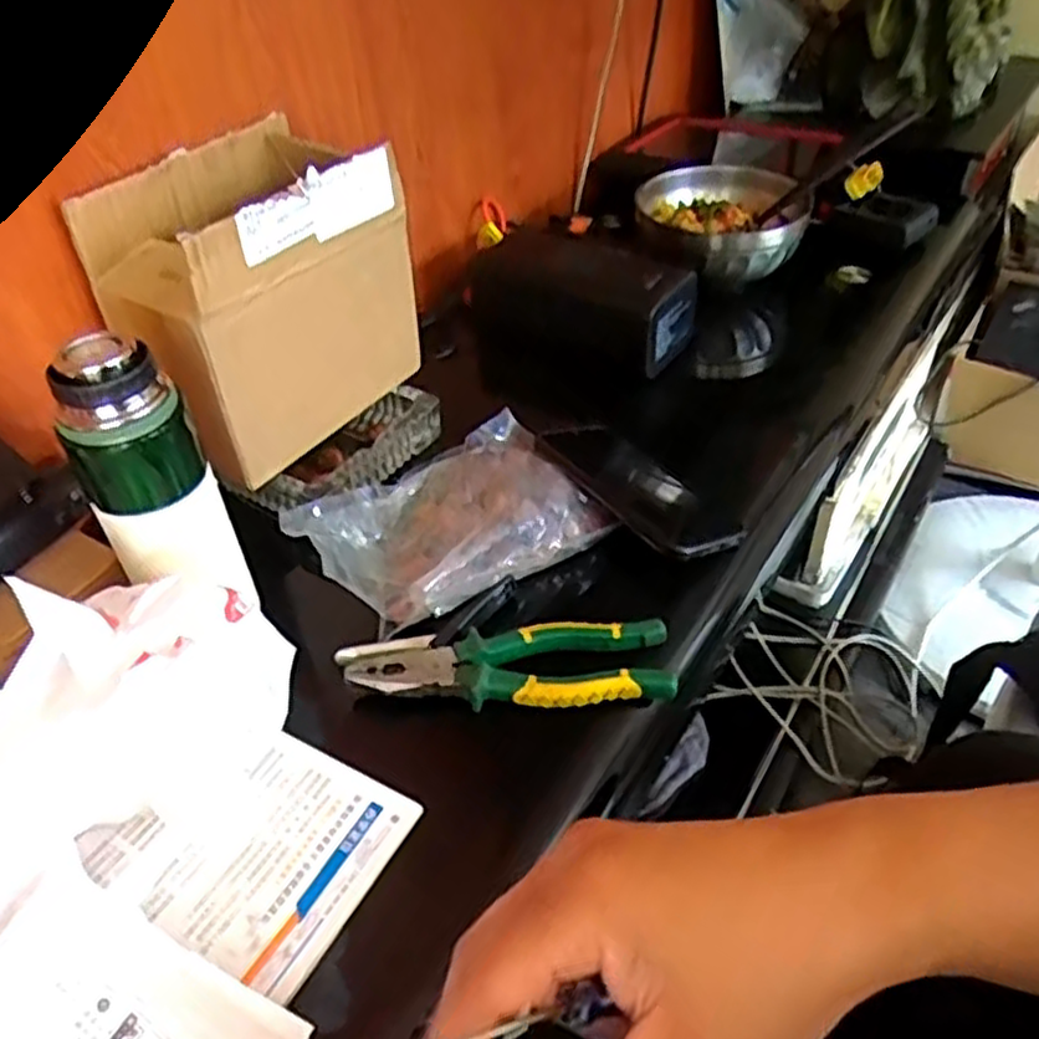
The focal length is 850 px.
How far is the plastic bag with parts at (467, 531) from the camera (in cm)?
59.5
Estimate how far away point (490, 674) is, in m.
0.51
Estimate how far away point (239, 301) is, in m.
0.55
